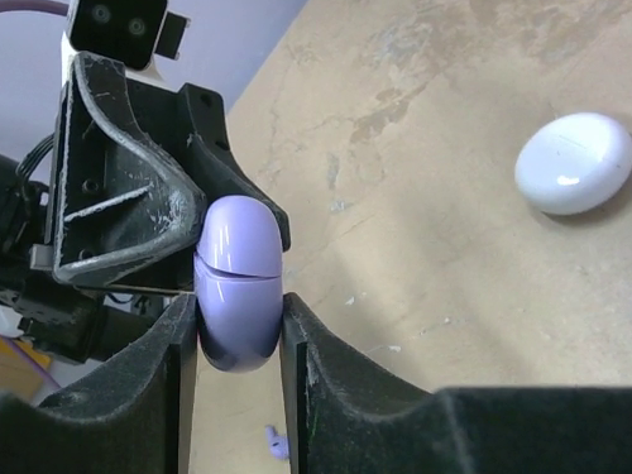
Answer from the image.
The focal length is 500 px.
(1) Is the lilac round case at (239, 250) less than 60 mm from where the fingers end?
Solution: yes
